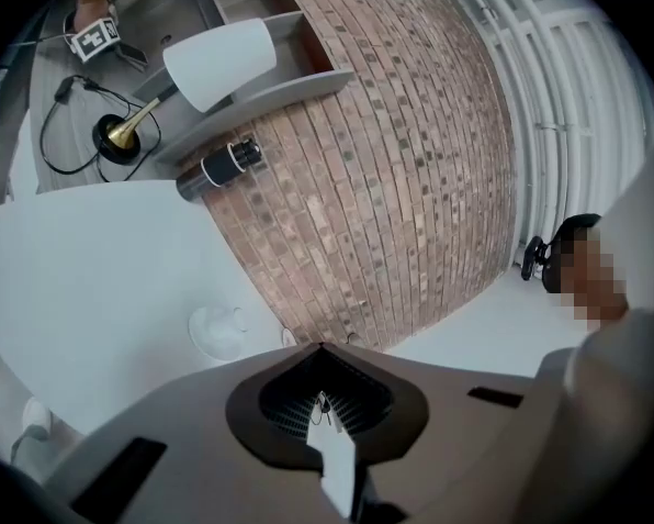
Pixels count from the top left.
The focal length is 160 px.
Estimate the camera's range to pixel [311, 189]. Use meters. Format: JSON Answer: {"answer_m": 0.526}
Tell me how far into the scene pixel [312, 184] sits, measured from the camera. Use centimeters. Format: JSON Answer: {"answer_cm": 51.9}
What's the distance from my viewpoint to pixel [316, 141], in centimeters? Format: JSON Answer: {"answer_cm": 46.5}
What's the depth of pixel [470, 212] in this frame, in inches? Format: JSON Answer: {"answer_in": 27.8}
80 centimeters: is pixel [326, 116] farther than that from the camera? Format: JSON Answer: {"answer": false}
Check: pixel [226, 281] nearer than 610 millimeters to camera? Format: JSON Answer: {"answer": true}
